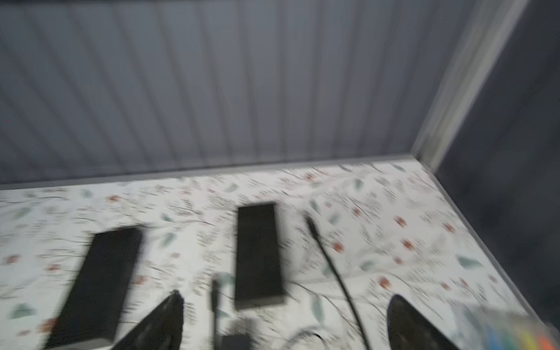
Can you tell how far the point at (x=352, y=306) is from the camera?
Roughly 289 millimetres
Can you tell how far the point at (x=87, y=128) is from the camera?
Roughly 432 millimetres
Can you tell how far the point at (x=95, y=309) is from the camera?
Roughly 289 millimetres
Can you tell how far the point at (x=514, y=52) is from the camera?
Roughly 320 millimetres
Can you tell how far the point at (x=185, y=302) is from the camera?
Roughly 308 millimetres
Can you tell how far the point at (x=180, y=61) is from the camera?
Roughly 365 millimetres
What depth does the camera see the point at (x=52, y=333) at?
Roughly 273 millimetres
distance the point at (x=514, y=52) and the point at (x=180, y=61)
Roughly 491 millimetres
